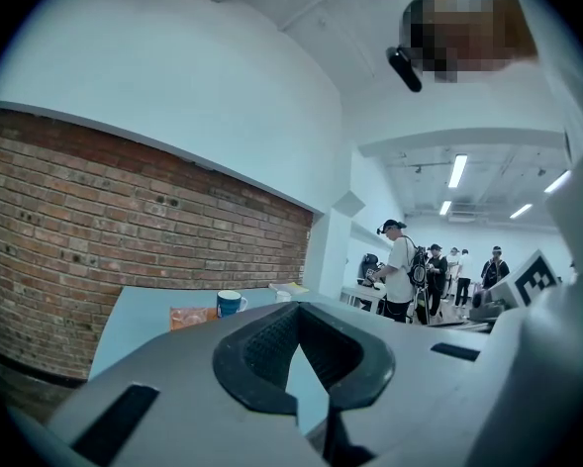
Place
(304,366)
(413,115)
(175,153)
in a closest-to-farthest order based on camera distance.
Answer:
(304,366) → (175,153) → (413,115)

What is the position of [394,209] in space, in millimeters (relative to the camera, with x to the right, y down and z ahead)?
(2614, -614, 3330)

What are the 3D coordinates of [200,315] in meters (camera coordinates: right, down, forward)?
(-0.277, 0.249, 0.385)

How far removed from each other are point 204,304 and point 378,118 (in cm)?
192.4

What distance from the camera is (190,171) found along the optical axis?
657 mm

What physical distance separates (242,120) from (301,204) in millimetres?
668

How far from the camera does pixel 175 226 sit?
0.635m

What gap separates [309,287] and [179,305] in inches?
37.87

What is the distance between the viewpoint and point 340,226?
133.5 centimetres

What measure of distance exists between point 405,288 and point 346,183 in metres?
1.224

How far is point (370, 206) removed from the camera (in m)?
2.024

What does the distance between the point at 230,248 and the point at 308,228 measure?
70.9cm

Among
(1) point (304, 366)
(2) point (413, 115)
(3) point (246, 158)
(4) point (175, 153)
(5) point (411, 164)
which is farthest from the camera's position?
(5) point (411, 164)

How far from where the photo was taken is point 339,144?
129.0 centimetres

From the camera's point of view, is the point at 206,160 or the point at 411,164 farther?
the point at 411,164

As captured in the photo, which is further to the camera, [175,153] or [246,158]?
[246,158]

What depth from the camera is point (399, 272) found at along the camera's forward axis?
134.5 centimetres

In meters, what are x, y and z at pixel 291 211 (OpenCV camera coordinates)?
(0.000, -0.176, 1.168)

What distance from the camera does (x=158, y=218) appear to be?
576mm

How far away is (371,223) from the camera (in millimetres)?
2091

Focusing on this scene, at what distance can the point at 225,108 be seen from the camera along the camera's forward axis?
604mm

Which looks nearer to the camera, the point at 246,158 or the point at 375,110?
the point at 246,158

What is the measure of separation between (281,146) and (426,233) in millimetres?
5388
